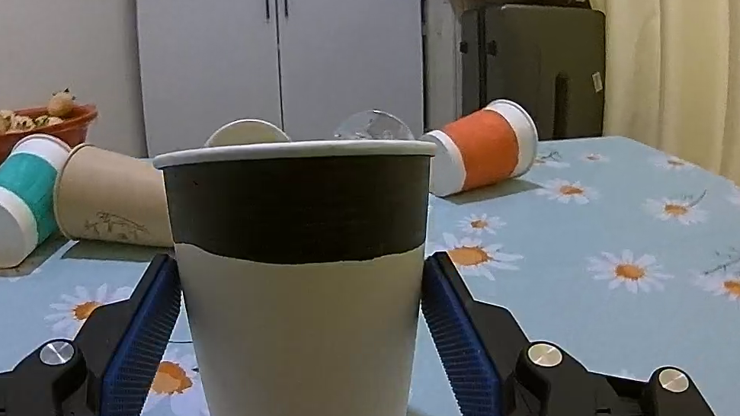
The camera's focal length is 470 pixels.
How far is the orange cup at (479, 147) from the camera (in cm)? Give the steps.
Physical span ≈ 6.0 cm
Endpoints: (470, 115), (490, 184)
Span in the image = √((490 − 470)² + (184 − 115)²) = 72 px
Distance from the camera = focal length × physical span / span in the image = 470 × 6.0 / 72 = 39.2 cm
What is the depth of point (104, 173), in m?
0.287
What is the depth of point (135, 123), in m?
1.616
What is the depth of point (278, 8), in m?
1.562
